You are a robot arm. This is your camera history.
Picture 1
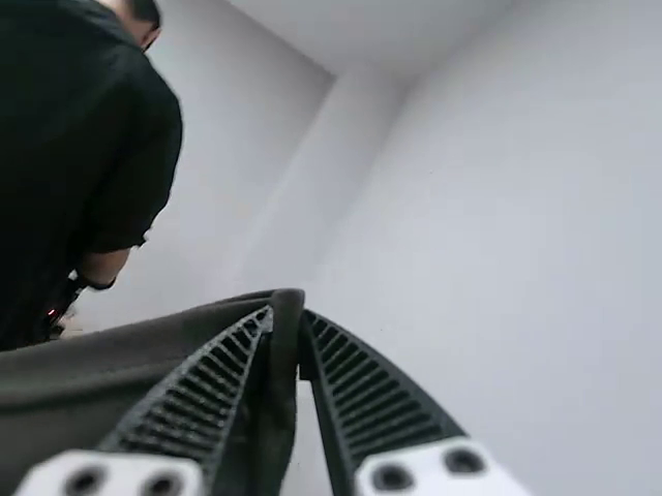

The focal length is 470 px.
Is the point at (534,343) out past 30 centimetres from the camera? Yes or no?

yes

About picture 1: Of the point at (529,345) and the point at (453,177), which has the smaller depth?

the point at (529,345)

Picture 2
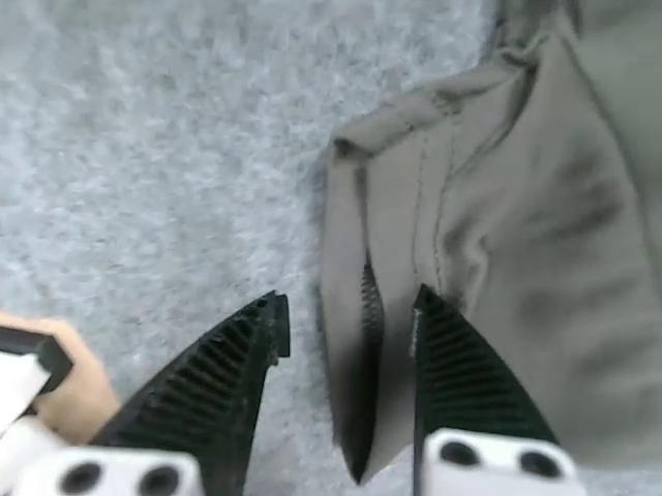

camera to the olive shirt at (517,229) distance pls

12.4 centimetres

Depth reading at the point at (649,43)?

10.3 centimetres

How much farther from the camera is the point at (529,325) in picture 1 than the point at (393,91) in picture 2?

57.0 centimetres

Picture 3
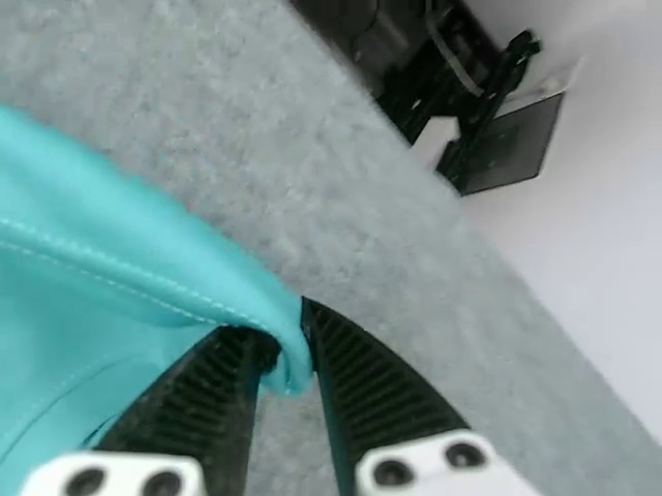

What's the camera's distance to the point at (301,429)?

23.2 centimetres

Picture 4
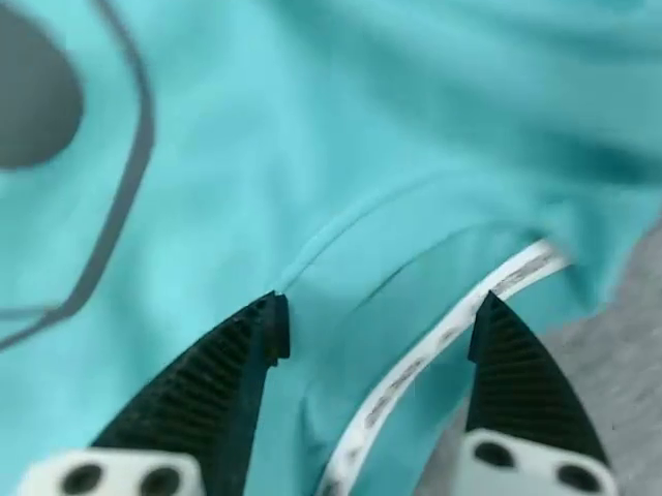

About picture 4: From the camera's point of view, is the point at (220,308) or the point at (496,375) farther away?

the point at (220,308)

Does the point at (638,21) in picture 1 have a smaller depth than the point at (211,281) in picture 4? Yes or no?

no

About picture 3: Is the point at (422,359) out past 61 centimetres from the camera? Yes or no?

no

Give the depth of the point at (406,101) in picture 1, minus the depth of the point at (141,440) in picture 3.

167.9 centimetres

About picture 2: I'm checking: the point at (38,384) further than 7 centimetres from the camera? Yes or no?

yes

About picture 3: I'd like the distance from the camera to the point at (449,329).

29.1 centimetres

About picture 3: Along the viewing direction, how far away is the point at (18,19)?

19.2 centimetres

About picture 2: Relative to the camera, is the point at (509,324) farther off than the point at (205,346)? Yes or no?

yes

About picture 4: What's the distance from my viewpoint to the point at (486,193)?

12.6 centimetres

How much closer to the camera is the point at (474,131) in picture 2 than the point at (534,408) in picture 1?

49.1 centimetres

